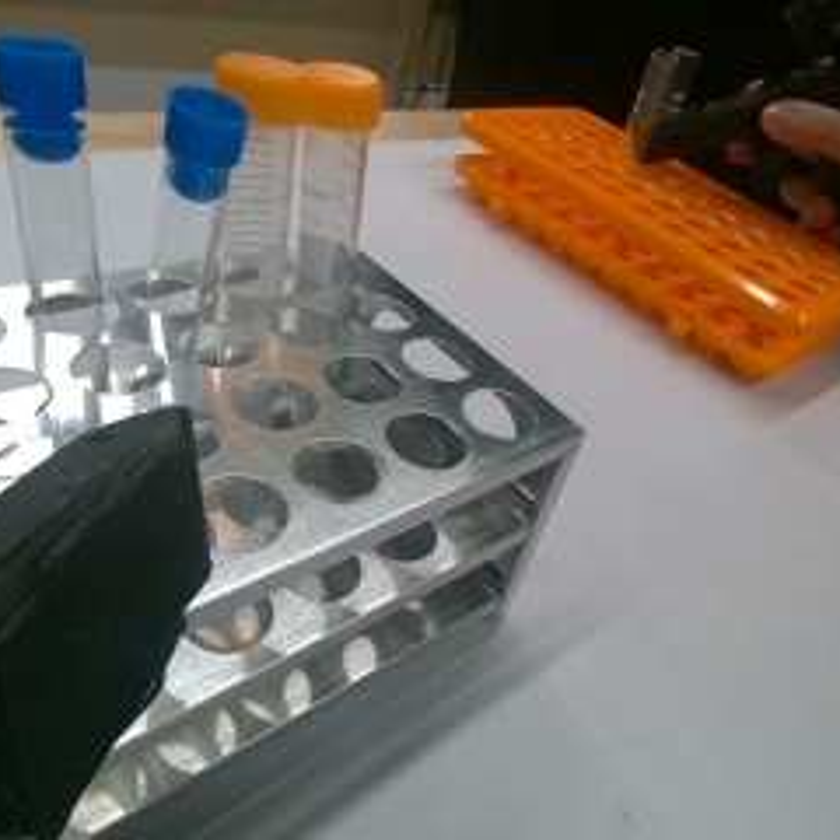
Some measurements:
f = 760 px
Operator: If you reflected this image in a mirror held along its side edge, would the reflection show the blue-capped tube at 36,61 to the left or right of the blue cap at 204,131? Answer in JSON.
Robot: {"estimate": "right"}
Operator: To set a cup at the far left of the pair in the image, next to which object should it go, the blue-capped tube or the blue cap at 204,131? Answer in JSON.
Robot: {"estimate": "the blue-capped tube"}
